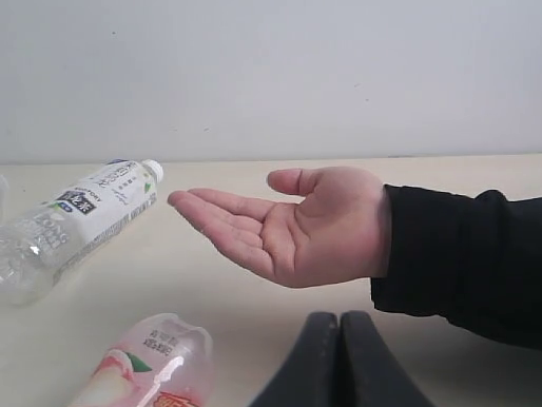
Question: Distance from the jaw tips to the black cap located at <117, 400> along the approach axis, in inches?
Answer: It's 4.4 in.

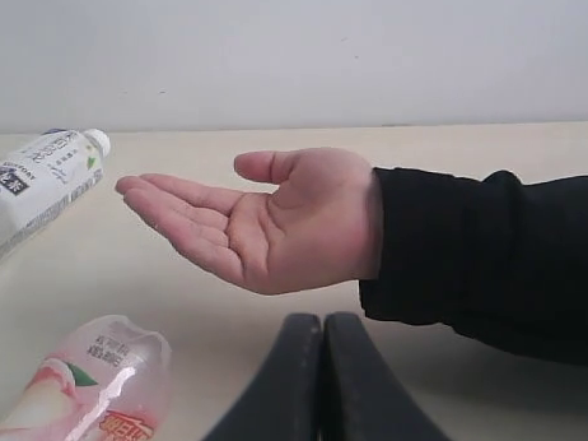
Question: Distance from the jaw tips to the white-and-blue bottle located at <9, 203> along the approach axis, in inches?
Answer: It's 12.7 in.

